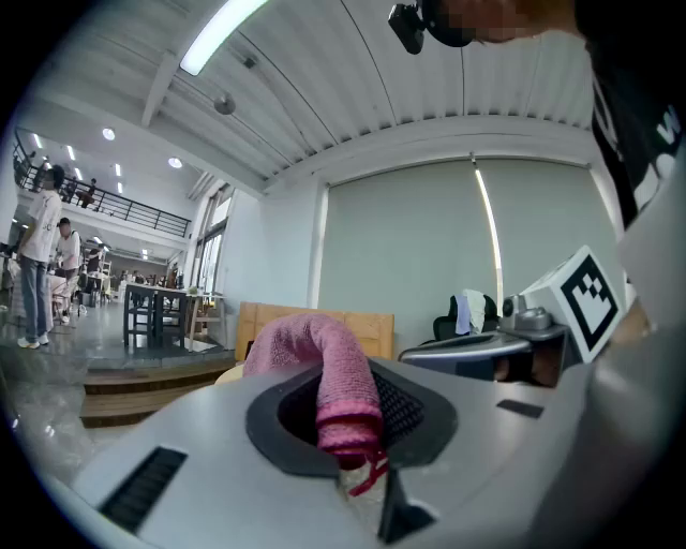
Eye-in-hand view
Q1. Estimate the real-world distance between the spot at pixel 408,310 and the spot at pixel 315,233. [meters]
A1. Approximately 1.28 m.

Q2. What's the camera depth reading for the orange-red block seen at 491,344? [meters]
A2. I can't answer that: there isn't an orange-red block in the photo.

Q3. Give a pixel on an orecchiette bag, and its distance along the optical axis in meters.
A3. I don't see any orecchiette bag in this image.

